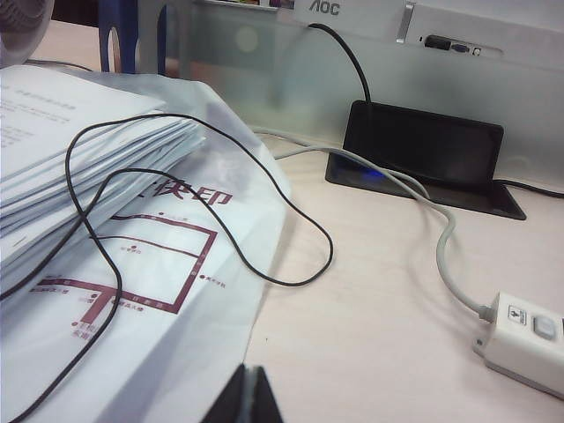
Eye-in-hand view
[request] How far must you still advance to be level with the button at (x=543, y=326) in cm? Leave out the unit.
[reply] 15.0
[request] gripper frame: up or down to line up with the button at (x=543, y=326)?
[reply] down
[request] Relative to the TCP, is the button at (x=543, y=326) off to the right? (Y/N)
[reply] Y
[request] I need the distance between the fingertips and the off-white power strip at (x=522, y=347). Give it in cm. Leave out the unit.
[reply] 25.3
